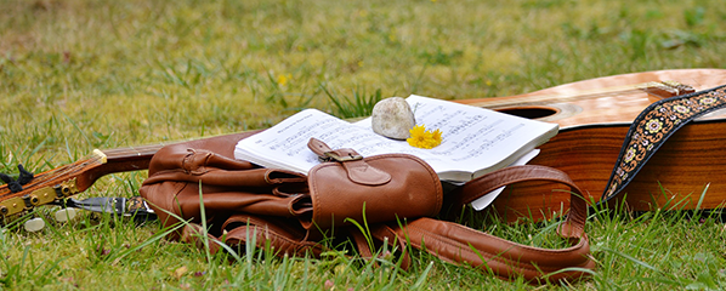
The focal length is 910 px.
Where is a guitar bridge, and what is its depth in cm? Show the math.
Position in the image: (668, 89)
Endpoints: (642, 89), (695, 89)
Size in the image = 695 - 642 = 53 px
Actual size ≈ 7.2 cm
Depth = focal length · actual size / size in the image = 910 · 7.2 / 53 = 123.6 cm
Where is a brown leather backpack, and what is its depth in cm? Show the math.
Position in the image: (344, 205)
Endpoints: (143, 183), (588, 241)
Size in the image = √((588 - 143)² + (241 - 183)²) = 449 px
Actual size ≈ 46.7 cm
Depth = focal length · actual size / size in the image = 910 · 46.7 / 449 = 94.6 cm
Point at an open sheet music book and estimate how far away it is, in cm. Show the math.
Position in the image: (448, 160)
Endpoints: (237, 146), (555, 133)
Size in the image = √((555 - 237)² + (146 - 133)²) = 318 px
Actual size ≈ 37.2 cm
Depth = focal length · actual size / size in the image = 910 · 37.2 / 318 = 106.5 cm
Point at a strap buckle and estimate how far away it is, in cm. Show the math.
Position in the image: (340, 157)
Endpoints: (319, 158), (362, 157)
Size in the image = √((362 - 319)² + (158 - 157)²) = 43 px
Actual size ≈ 4.5 cm
Depth = focal length · actual size / size in the image = 910 · 4.5 / 43 = 95.2 cm
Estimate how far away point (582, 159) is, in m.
1.12
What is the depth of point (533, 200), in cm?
108.8
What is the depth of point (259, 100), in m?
1.67
